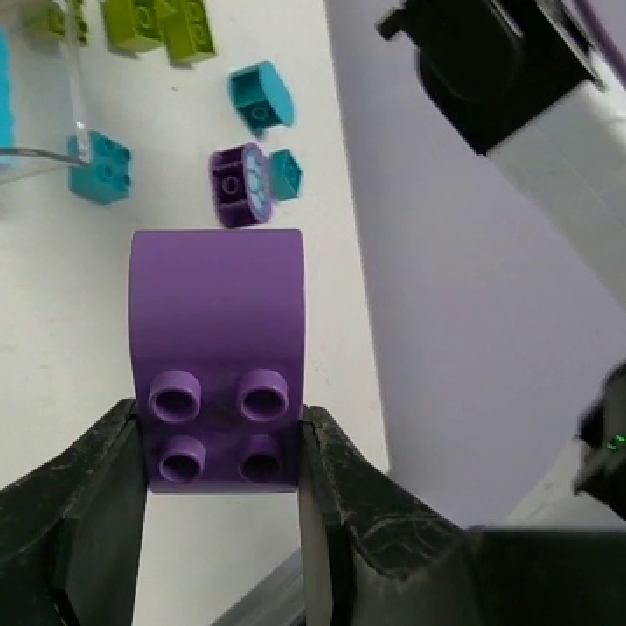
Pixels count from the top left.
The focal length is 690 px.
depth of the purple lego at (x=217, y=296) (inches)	4.9
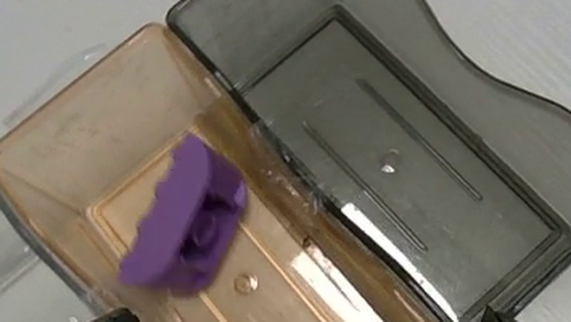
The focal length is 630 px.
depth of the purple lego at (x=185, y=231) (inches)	9.5
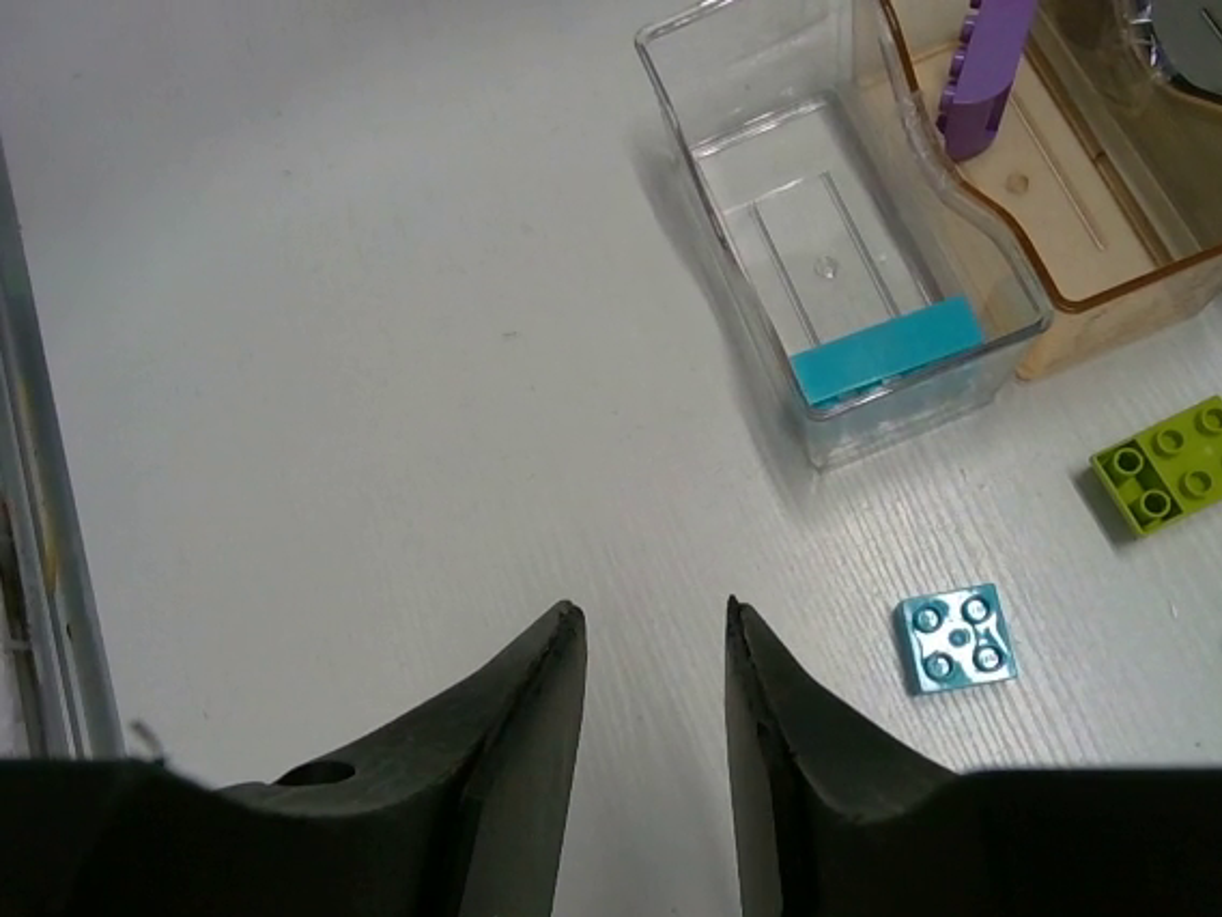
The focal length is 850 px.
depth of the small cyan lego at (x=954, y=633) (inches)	10.8
